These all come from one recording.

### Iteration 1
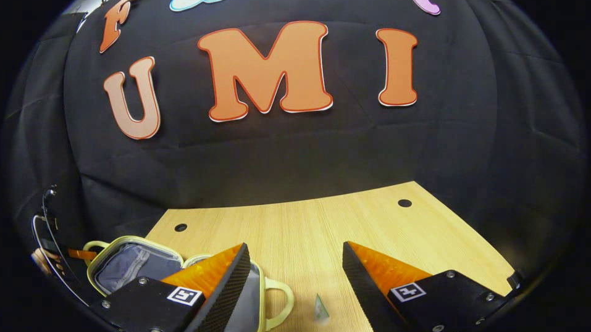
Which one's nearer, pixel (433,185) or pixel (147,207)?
Closer: pixel (147,207)

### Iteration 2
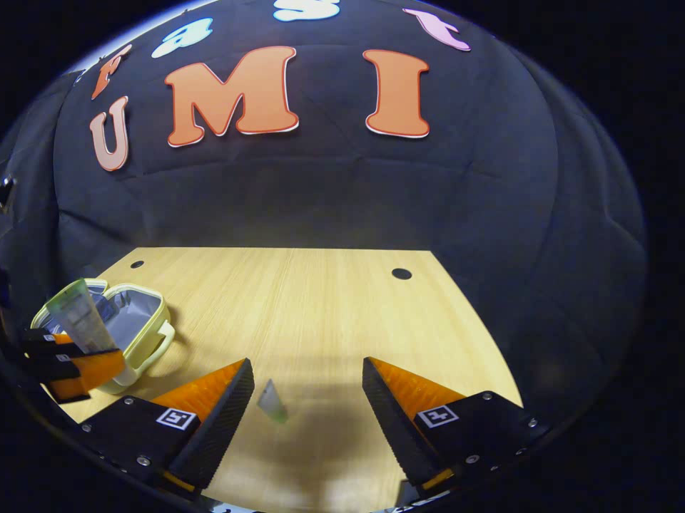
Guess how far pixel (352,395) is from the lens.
Roughly 0.280 m.

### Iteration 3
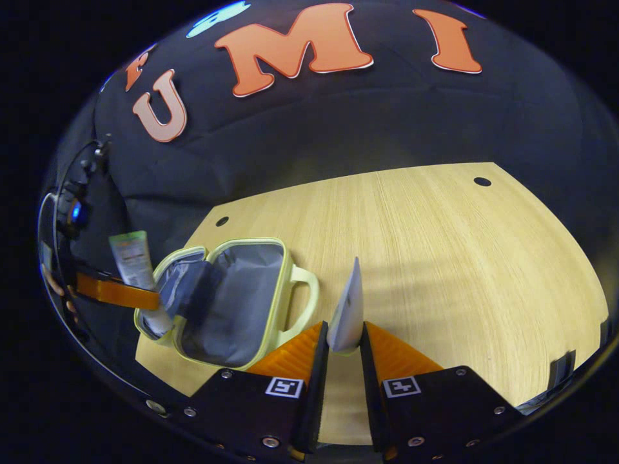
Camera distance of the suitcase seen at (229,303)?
Somewhere near 0.377 m.
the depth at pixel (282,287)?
The camera is 0.308 m from pixel (282,287).
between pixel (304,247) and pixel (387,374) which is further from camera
Pixel (304,247).
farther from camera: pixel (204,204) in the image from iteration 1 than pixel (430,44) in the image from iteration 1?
yes
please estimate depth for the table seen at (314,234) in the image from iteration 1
Somewhere near 0.573 m.
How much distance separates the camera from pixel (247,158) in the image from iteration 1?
Roughly 0.626 m from the viewpoint.
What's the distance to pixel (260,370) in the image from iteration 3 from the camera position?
Close to 0.077 m.
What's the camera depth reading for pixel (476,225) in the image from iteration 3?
Roughly 0.346 m from the viewpoint.
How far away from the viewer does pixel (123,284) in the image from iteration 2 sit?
The depth is 0.350 m.
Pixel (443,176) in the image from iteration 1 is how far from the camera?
Maybe 0.745 m.
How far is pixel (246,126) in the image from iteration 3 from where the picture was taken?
The camera is 0.509 m from pixel (246,126) in the image from iteration 3.
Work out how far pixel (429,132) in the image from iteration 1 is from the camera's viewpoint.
Pixel (429,132) in the image from iteration 1 sits about 0.633 m away.
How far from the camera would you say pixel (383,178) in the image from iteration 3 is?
Estimated at 0.589 m.
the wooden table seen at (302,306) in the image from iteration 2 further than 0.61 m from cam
no
